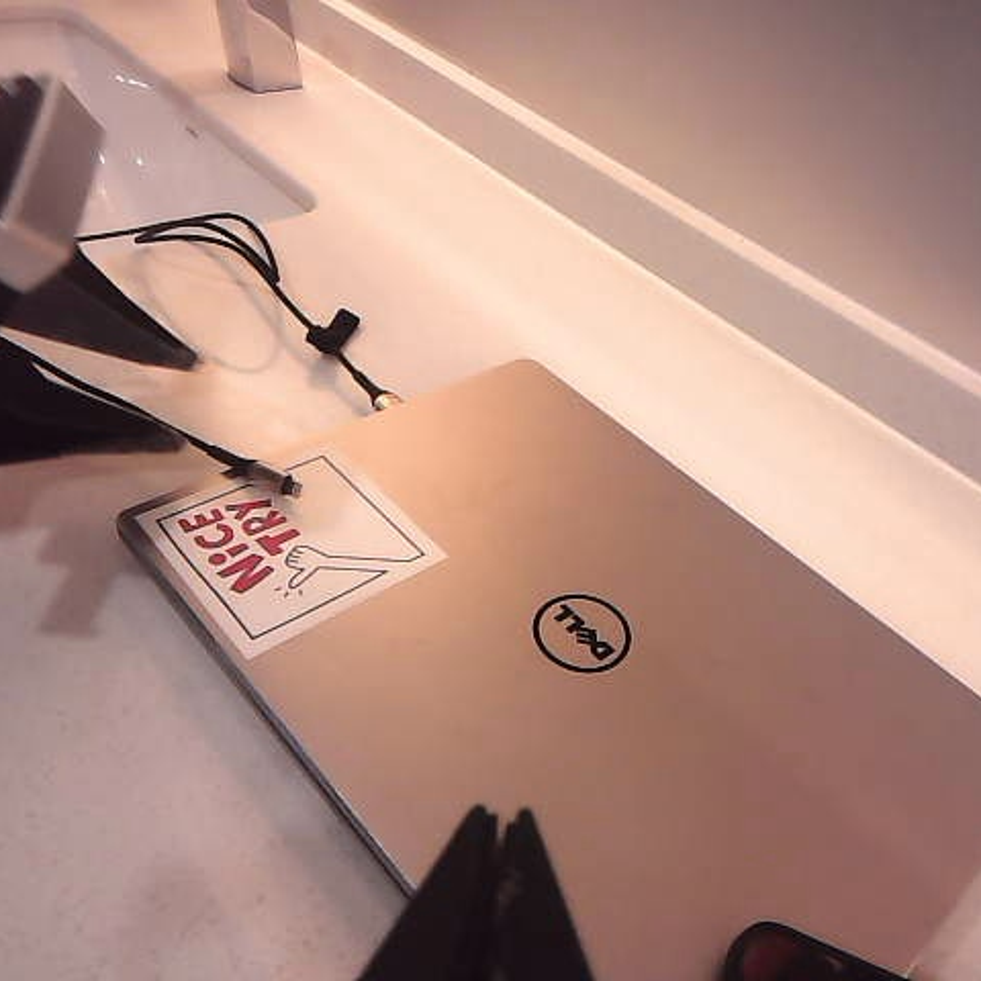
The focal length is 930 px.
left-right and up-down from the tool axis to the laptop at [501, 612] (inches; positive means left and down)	1.3, 6.2
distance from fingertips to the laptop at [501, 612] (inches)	11.2
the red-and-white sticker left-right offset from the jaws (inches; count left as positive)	4.9
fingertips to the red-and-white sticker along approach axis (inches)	9.4
